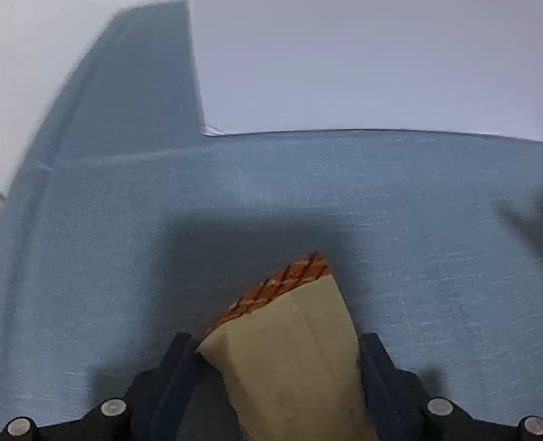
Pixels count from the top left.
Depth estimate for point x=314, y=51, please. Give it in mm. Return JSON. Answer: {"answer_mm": 157}
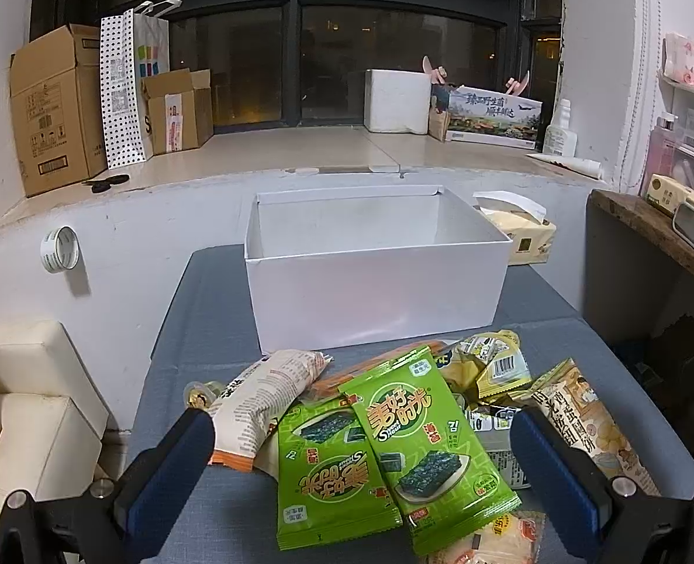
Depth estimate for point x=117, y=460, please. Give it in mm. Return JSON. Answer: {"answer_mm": 822}
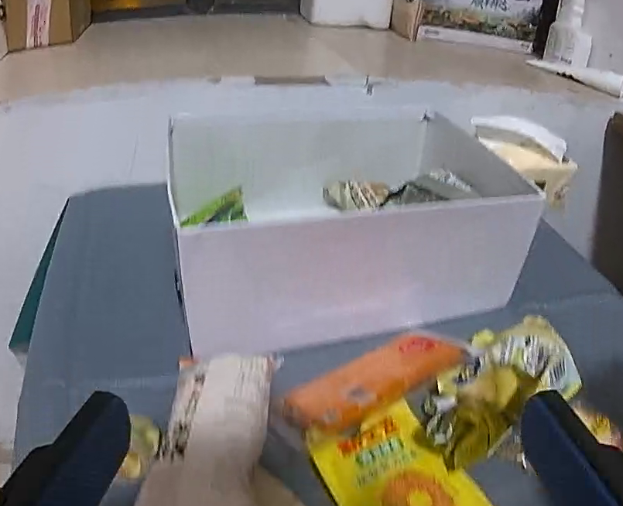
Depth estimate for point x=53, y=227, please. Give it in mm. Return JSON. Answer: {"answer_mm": 550}
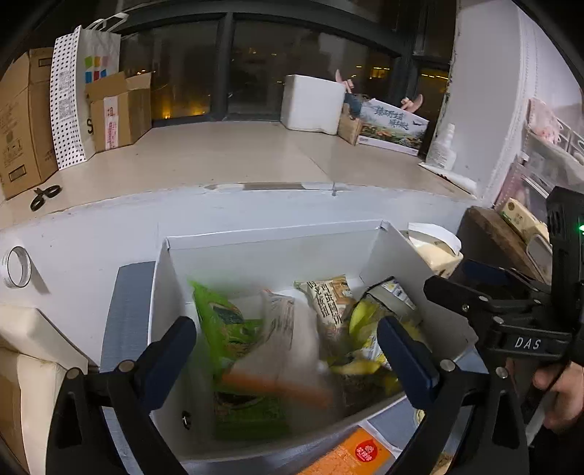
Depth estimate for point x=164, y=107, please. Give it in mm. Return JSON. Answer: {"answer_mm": 574}
